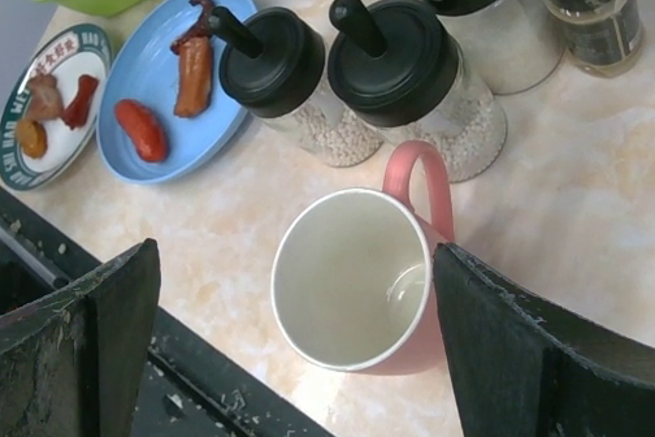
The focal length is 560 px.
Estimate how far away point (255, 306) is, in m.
0.40
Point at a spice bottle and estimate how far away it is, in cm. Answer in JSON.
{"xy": [404, 82], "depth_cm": 26.1}
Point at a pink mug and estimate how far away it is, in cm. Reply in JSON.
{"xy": [354, 301], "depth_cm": 30.7}
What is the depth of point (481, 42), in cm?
29.9
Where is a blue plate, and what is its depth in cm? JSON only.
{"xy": [143, 76], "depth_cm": 55.9}
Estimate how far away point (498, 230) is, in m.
0.32
